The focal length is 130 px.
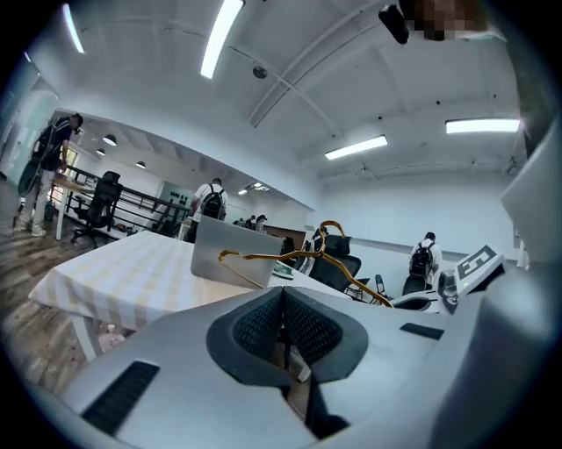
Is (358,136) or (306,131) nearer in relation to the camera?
(358,136)

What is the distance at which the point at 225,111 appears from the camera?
8.935 ft

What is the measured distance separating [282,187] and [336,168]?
1.936 meters

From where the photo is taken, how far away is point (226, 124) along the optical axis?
2845 millimetres

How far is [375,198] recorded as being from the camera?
10.967 ft

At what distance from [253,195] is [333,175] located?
3.840m

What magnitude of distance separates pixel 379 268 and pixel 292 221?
137.70 inches

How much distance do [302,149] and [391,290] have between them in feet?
15.227

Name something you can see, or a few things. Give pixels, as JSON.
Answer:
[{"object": "container", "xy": [231, 255]}, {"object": "hanger", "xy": [300, 253]}]

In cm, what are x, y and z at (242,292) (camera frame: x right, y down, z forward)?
(-16.2, 29.3, 51.8)

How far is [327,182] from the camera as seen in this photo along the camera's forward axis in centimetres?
466.8

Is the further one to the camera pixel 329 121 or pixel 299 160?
pixel 299 160

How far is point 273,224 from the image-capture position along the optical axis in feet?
20.371

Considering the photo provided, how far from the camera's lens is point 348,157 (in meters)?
3.322

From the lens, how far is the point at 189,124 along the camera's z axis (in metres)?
2.372

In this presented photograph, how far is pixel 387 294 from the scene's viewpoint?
2.489 meters

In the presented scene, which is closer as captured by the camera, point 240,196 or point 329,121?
point 329,121

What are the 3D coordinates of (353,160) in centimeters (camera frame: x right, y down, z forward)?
(206.9, -182.7, 331.7)
